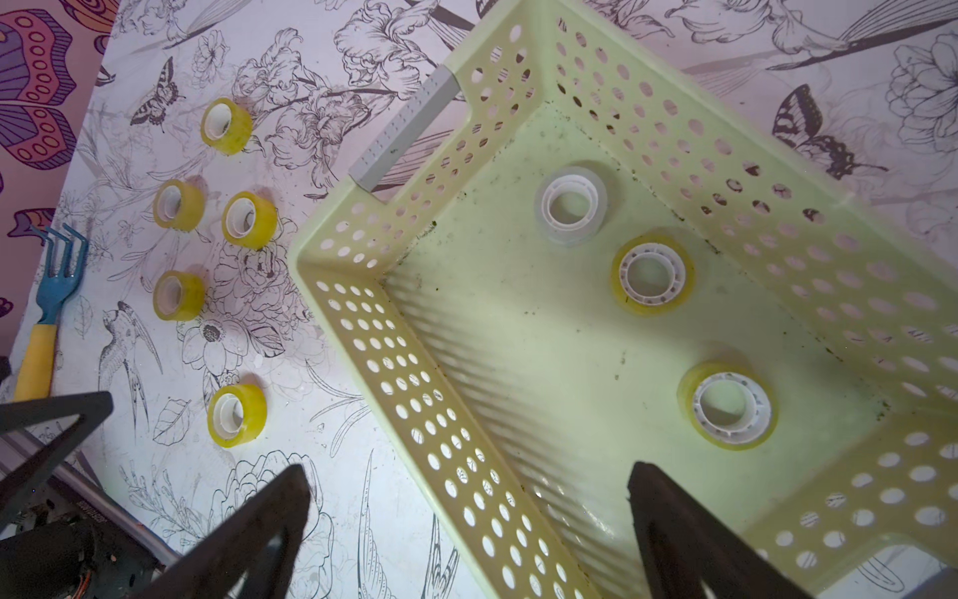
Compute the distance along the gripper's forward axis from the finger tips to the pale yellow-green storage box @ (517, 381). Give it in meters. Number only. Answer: 0.124
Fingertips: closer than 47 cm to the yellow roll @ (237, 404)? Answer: yep
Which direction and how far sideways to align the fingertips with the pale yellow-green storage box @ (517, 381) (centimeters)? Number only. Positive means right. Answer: 3.1
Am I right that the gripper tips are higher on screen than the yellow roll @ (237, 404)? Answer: nope
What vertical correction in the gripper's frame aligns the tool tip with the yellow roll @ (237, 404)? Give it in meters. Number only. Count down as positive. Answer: 0.135
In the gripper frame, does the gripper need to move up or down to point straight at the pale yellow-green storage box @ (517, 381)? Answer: down
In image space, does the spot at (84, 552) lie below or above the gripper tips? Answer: below
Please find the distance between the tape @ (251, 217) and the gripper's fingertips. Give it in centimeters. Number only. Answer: 34.6
